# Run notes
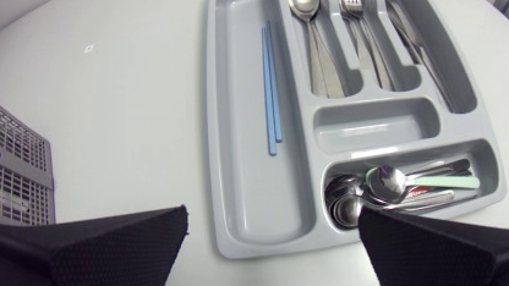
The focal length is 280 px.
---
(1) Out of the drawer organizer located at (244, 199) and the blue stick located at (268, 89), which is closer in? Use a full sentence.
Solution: Of the drawer organizer located at (244, 199) and the blue stick located at (268, 89), the one in front from the camera's view is the drawer organizer.
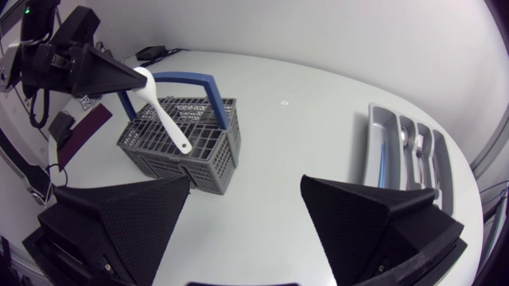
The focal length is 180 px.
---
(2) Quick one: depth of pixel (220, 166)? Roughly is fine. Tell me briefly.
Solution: The scene depth at pixel (220, 166) is 29 centimeters.
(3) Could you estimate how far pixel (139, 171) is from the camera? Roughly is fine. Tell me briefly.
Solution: The depth of pixel (139, 171) is 39 centimeters.
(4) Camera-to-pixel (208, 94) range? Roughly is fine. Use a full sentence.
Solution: Relative to the camera, pixel (208, 94) sits at a depth of 24 centimeters.
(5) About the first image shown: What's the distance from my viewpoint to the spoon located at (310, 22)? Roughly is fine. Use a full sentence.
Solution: The spoon located at (310, 22) has a depth from the camera of 33 centimeters.
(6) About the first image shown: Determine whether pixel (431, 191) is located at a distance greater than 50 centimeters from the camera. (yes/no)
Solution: No
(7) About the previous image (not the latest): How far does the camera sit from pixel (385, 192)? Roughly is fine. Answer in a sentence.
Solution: The distance from the camera to pixel (385, 192) comes out to 23 centimeters.
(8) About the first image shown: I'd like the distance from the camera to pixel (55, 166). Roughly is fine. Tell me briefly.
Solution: Pixel (55, 166) sits 31 centimeters from the camera.
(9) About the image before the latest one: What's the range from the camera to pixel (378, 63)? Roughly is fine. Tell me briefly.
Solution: Looking through the camera, pixel (378, 63) is about 30 centimeters away.
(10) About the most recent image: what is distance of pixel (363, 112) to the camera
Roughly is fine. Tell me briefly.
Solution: The distance between the lens and pixel (363, 112) is 45 centimeters.
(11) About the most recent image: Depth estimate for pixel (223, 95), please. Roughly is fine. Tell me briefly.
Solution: Pixel (223, 95) is at a depth of 56 centimeters.
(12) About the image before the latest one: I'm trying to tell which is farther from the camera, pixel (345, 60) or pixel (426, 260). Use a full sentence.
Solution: Between pixel (426, 260) and pixel (345, 60), the one that lies farther from the camera is pixel (345, 60).
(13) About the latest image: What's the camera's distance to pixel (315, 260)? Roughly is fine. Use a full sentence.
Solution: Relative to the camera, pixel (315, 260) sits at a depth of 23 centimeters.
